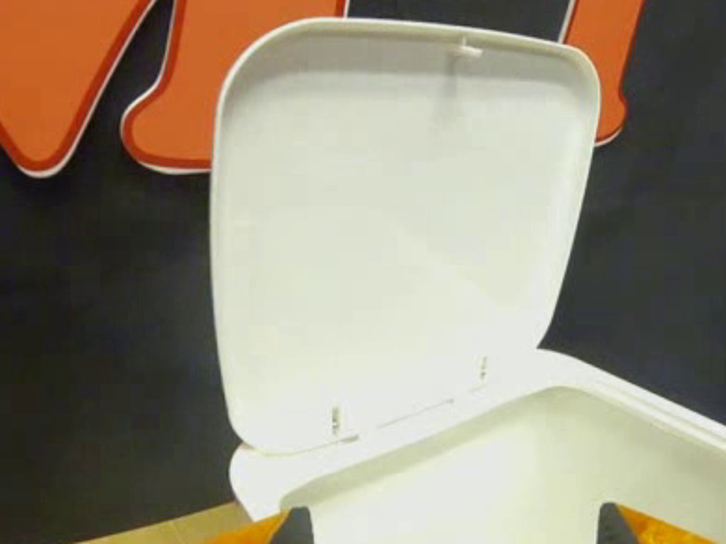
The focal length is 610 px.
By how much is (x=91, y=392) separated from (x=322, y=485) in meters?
0.216

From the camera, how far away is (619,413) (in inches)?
12.14

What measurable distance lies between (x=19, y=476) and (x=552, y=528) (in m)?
0.401

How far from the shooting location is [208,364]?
0.438m

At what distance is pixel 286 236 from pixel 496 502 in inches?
10.91

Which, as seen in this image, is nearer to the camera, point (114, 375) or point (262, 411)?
point (262, 411)

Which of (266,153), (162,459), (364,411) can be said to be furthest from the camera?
(162,459)

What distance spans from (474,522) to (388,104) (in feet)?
1.052

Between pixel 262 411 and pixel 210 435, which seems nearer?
pixel 262 411

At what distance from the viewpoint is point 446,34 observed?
222 mm

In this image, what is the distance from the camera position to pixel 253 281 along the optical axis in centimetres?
23.3

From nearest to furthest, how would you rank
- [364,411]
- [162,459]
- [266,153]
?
[266,153] → [364,411] → [162,459]

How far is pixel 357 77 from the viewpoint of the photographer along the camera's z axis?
0.217m

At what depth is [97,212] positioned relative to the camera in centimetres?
33.7

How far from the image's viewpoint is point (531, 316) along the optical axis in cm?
34.7

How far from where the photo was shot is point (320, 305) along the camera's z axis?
258 millimetres

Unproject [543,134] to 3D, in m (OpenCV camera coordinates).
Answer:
(0.091, -0.081, 0.288)

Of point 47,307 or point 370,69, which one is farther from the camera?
point 47,307

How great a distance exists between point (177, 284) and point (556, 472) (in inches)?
11.38

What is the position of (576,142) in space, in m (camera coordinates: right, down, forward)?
(0.115, -0.082, 0.303)

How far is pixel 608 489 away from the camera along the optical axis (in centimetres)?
32.2

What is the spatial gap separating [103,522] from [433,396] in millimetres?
375

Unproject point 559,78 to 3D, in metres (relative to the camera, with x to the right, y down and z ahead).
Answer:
(0.097, -0.111, 0.273)
